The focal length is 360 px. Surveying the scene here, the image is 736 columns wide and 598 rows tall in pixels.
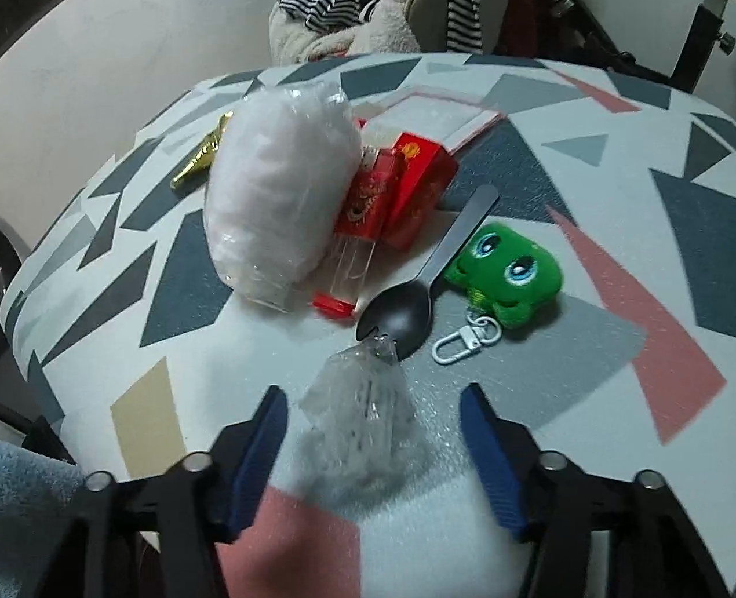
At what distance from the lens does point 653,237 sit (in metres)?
0.154

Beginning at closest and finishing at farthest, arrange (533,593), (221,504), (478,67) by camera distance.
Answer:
(533,593) < (221,504) < (478,67)

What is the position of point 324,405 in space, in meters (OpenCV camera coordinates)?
(-0.015, 0.038, 0.122)

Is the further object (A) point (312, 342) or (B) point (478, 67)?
(B) point (478, 67)

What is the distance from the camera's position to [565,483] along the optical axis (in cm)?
6.4

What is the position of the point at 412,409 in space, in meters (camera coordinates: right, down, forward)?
(0.017, 0.043, 0.132)

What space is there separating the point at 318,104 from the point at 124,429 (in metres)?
0.191

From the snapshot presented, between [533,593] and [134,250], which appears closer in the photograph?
[533,593]

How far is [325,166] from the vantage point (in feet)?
0.450

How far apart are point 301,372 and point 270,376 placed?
0.016m

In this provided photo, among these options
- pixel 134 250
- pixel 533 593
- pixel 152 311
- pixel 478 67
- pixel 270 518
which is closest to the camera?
pixel 533 593

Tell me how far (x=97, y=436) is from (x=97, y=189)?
0.410 meters

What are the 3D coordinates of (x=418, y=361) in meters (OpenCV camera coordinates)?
(0.021, 0.026, 0.146)

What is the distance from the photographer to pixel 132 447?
148mm

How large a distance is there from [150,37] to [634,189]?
1218 millimetres

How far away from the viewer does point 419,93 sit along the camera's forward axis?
299 mm

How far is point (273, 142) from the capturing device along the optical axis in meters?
0.129

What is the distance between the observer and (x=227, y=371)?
0.164 meters

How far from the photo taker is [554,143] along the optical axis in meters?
0.222

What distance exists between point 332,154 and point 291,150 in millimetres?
17

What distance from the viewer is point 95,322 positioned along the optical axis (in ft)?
0.703

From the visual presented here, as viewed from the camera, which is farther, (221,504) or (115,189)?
(115,189)

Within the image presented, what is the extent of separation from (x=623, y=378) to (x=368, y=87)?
0.374 meters
